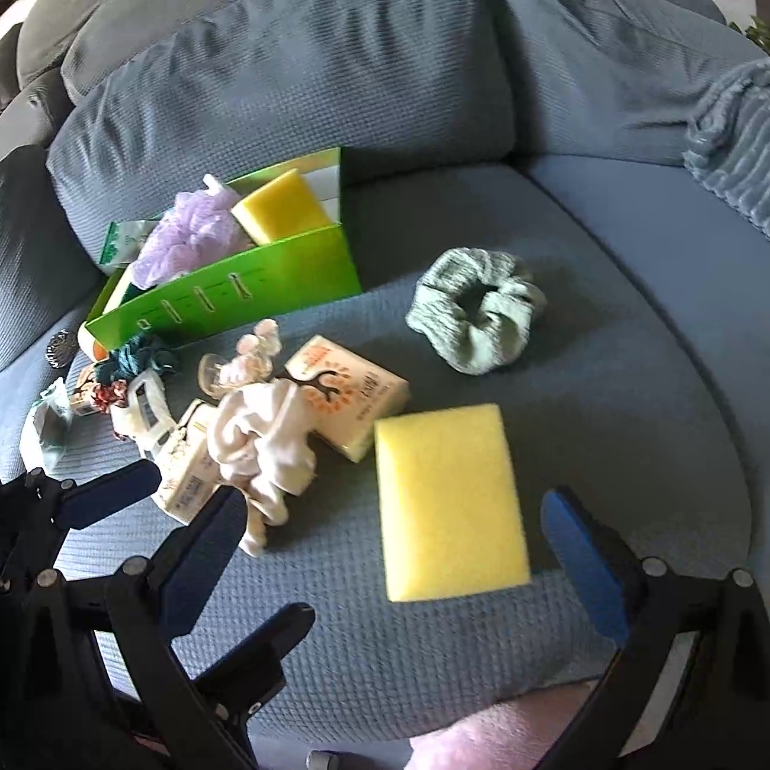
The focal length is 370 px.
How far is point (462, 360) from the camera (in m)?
0.217
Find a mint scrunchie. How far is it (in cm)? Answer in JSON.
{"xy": [488, 340], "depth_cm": 21.0}
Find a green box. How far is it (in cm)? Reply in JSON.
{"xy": [310, 268], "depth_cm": 26.2}
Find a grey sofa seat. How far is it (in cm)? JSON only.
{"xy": [606, 407], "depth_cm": 20.5}
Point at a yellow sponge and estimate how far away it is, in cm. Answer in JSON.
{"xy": [452, 525], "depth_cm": 15.3}
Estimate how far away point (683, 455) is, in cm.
17.9
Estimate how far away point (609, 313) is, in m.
0.251
